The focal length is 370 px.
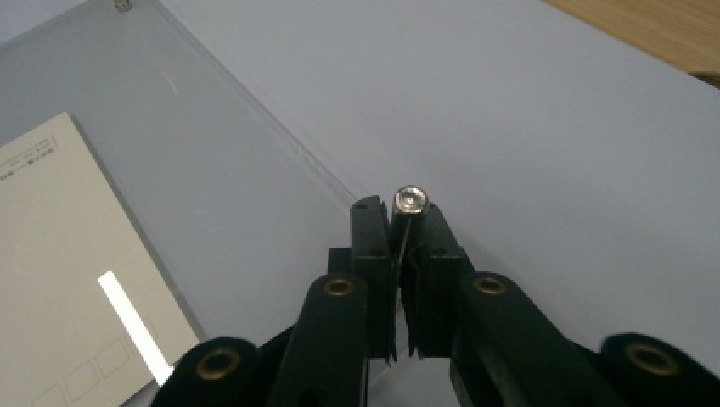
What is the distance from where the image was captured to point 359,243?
8.1 cm

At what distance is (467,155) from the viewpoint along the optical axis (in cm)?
14.9

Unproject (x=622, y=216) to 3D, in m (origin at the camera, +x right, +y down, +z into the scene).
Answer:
(0.095, 0.005, 0.132)

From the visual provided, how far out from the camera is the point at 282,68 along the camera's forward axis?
179 millimetres

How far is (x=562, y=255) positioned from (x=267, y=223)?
4.22 inches

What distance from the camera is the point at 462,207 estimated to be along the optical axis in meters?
0.14

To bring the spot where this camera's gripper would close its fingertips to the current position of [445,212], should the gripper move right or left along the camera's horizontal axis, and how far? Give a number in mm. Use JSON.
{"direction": "right", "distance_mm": 23}

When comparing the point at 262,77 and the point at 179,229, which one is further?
the point at 262,77

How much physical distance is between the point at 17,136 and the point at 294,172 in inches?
5.40

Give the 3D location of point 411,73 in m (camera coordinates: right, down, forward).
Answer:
(0.024, -0.060, 0.171)

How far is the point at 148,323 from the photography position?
127 millimetres

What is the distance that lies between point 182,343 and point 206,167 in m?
0.07

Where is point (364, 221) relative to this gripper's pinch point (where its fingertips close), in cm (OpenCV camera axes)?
(-0.8, -0.2, -2.3)

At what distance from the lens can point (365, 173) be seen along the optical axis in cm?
14.8

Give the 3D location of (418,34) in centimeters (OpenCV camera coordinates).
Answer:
(2.9, -8.4, 18.2)

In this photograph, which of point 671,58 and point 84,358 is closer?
point 84,358

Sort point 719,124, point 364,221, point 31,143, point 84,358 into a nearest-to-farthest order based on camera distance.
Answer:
point 364,221
point 84,358
point 719,124
point 31,143

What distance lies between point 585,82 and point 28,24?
0.30 m

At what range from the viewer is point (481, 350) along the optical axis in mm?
60

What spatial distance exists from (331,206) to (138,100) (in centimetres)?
11.3

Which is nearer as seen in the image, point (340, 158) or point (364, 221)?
point (364, 221)

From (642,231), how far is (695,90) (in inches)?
3.00

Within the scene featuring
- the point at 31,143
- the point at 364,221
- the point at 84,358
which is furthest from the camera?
the point at 31,143

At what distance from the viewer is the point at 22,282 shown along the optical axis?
0.14 metres

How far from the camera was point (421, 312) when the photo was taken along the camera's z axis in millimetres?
77

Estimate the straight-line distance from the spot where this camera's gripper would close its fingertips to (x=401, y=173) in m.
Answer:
0.04

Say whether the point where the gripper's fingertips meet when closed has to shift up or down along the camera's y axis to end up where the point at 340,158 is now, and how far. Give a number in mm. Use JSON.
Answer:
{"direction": "up", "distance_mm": 25}
